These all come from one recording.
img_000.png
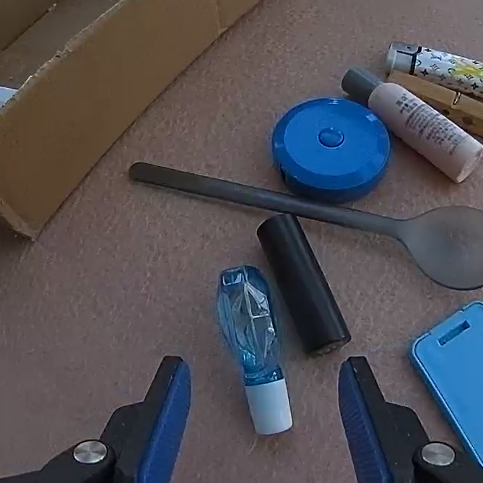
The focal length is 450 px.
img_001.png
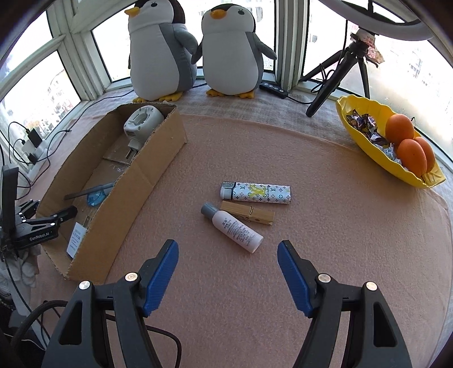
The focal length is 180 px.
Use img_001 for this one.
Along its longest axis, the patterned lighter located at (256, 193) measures 0.080 metres.
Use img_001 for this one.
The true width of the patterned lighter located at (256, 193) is 0.022 metres.
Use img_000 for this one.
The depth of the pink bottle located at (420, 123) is 0.170 metres.
